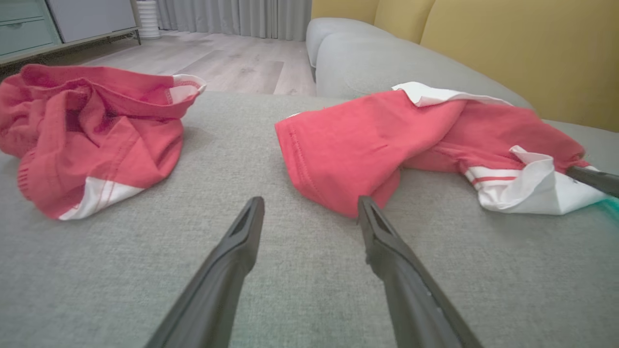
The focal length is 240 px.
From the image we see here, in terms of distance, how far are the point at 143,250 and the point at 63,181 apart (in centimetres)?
7.8

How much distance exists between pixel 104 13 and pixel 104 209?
8.668ft

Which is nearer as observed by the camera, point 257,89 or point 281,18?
point 257,89

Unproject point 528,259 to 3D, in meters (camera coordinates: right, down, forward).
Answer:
(0.154, 0.053, 0.160)

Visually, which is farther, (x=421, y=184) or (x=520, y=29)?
(x=520, y=29)

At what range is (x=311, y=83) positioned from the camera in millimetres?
1719

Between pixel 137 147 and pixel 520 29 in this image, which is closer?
pixel 137 147

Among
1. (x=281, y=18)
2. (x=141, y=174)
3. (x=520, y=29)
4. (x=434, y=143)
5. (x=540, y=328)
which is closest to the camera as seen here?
(x=540, y=328)

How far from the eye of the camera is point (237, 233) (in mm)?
82

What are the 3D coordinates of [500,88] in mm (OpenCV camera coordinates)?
(550, -279, 663)

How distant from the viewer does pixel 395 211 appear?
18.3 cm

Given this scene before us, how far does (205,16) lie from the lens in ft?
10.015

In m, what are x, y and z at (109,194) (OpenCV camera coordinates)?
(-0.143, 0.007, 0.163)

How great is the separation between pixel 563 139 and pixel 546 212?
9.7 cm

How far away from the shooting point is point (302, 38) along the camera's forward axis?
316.9 cm

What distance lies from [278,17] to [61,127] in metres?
3.642

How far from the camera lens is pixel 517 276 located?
0.151 m

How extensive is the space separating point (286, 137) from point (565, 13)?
0.938m

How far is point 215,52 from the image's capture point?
88.35 inches

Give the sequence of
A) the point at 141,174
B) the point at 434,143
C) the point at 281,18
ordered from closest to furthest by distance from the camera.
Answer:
the point at 141,174 → the point at 434,143 → the point at 281,18

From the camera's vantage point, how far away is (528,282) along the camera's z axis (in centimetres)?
14.8

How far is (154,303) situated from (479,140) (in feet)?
0.981

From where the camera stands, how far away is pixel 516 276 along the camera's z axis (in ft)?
0.495
